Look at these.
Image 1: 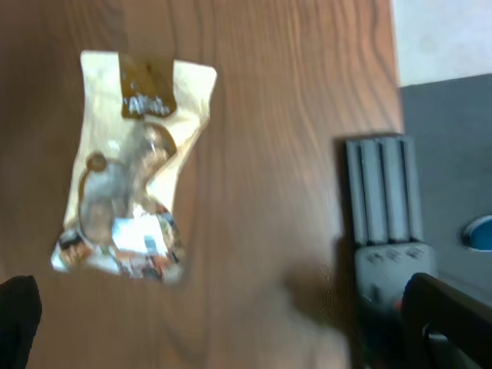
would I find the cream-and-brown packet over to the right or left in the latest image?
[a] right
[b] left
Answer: [b] left
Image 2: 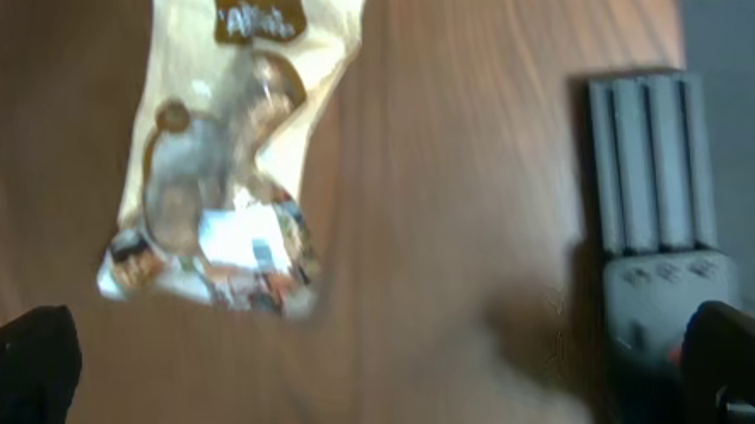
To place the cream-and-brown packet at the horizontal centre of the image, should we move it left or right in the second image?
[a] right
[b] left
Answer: [a] right
